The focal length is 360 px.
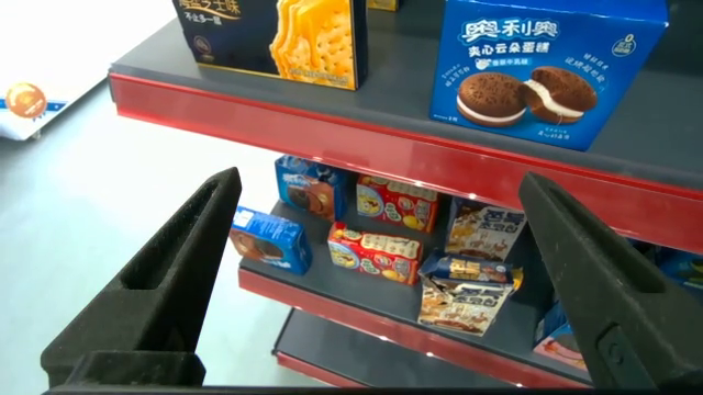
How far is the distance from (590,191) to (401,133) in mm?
135

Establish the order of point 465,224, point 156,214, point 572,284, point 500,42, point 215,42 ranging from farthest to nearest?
1. point 156,214
2. point 465,224
3. point 215,42
4. point 500,42
5. point 572,284

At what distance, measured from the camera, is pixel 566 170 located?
0.241 meters

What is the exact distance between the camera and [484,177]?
0.873ft

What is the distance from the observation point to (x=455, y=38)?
0.715ft

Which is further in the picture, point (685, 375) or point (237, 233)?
point (237, 233)

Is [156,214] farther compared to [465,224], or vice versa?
[156,214]

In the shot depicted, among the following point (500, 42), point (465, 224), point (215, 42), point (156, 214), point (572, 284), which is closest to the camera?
point (572, 284)

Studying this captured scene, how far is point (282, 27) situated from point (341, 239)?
0.356m

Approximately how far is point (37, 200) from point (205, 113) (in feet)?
5.807

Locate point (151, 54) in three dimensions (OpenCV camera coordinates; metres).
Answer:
(-0.192, -0.140, 0.338)

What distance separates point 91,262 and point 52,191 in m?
0.494

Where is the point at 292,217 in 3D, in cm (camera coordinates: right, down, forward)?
(-11.3, 3.1, 68.4)

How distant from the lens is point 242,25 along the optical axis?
0.923 ft

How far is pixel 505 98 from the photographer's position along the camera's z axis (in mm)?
235

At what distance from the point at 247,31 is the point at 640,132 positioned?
30.0cm

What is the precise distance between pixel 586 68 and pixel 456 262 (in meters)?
0.316

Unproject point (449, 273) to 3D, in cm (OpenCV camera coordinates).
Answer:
(12.7, 9.4, 46.8)

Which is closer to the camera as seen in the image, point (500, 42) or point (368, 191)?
point (500, 42)

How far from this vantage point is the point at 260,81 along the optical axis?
0.305 m

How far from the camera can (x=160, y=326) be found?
3.01 inches

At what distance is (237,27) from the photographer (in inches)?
11.18

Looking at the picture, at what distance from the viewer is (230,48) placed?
30.1 cm
